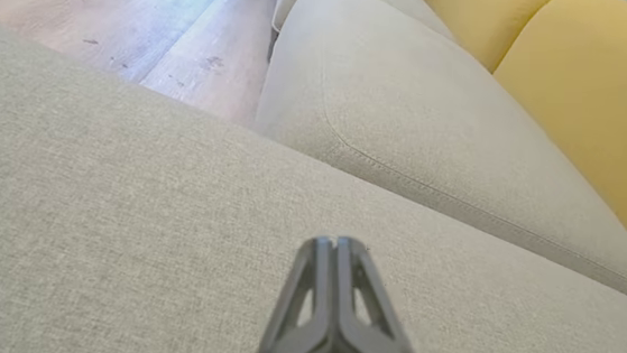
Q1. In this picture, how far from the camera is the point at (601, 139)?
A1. 107.0 cm

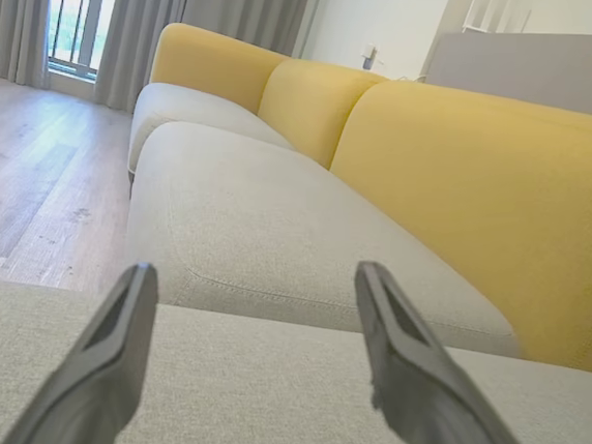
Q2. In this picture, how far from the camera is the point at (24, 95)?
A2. 288.4 cm

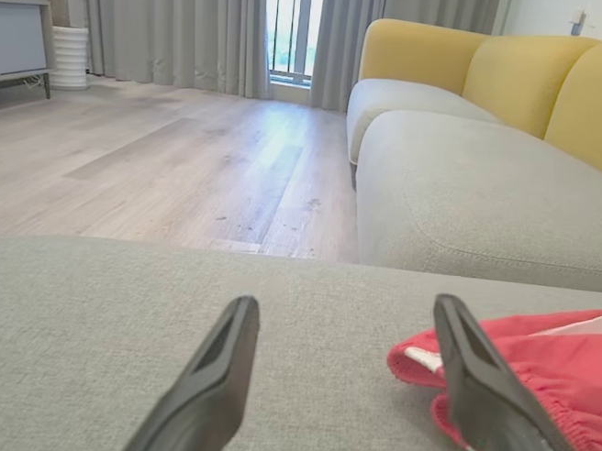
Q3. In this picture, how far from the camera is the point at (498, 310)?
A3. 33.2 cm

